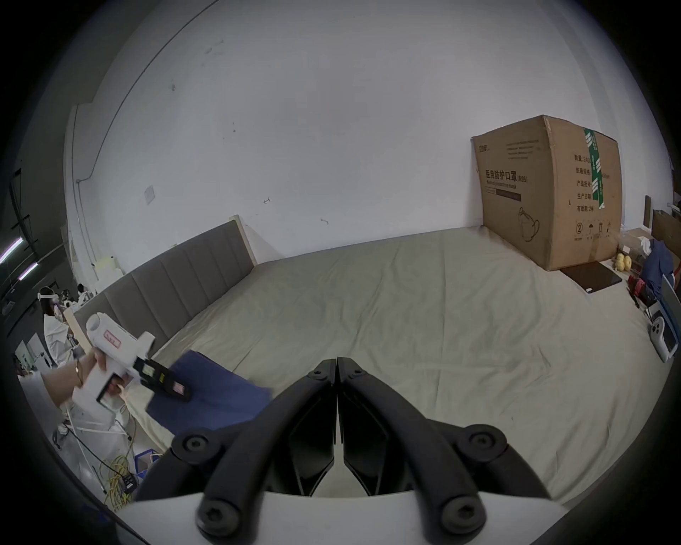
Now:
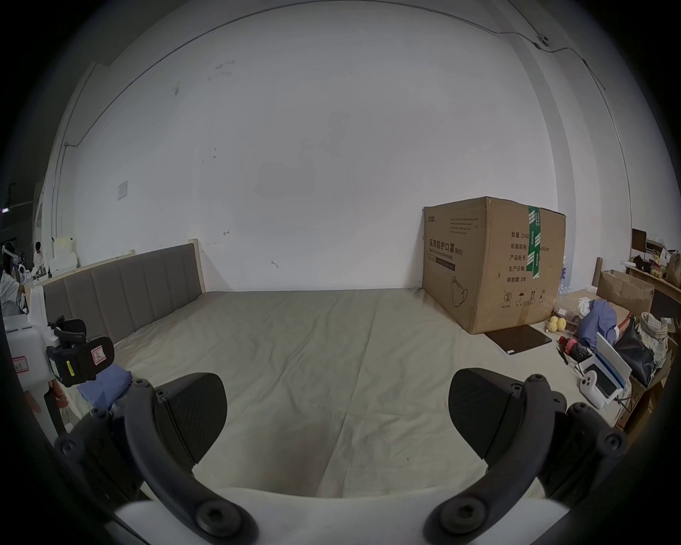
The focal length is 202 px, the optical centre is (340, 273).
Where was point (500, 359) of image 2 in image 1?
[582, 298]
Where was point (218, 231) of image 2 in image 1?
[258, 201]
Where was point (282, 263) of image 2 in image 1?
[333, 219]
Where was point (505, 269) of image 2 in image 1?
[575, 196]
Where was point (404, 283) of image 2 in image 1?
[464, 221]
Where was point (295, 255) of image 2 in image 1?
[344, 207]
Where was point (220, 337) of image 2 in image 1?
[281, 306]
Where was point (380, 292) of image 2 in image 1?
[442, 234]
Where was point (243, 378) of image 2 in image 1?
[314, 345]
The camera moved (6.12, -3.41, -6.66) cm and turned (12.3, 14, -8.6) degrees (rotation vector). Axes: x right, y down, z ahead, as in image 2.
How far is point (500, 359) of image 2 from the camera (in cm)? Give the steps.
In image 1: (582, 298)
Lens distortion: too large to triangulate
Estimated depth ≈ 45.8 cm
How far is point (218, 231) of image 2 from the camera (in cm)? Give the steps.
In image 1: (258, 201)
Lens distortion: too large to triangulate
Estimated depth ≈ 116.7 cm
